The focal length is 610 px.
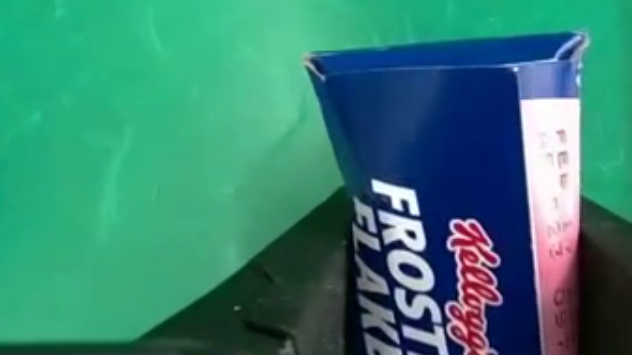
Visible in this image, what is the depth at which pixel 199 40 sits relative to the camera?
8.83 inches

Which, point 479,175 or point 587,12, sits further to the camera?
point 587,12

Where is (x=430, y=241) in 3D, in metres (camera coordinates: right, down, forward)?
(0.015, 0.008, 0.081)

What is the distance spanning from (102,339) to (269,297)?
0.185 meters

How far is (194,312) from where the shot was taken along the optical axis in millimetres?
67

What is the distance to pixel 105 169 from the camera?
9.11 inches

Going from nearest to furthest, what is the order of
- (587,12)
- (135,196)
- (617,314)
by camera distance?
(617,314) → (587,12) → (135,196)

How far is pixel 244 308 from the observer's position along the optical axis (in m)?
0.067

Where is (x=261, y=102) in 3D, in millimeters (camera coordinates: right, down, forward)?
(-19, -27, 222)

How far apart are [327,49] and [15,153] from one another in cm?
11.7

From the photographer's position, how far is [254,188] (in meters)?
0.224

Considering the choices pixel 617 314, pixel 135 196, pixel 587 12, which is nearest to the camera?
pixel 617 314

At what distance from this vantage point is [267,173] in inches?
8.80

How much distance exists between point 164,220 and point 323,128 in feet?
0.214

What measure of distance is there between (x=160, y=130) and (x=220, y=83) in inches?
1.06

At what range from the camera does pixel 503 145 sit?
2.89 inches

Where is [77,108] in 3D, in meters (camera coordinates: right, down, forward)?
(-0.084, -0.025, 0.232)

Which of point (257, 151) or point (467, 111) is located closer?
point (467, 111)

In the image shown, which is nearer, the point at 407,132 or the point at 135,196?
the point at 407,132

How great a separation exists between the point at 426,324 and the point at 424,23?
15.1cm

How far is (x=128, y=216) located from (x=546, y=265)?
18.1 centimetres

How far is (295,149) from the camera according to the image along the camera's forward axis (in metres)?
0.222

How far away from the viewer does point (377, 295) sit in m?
0.087
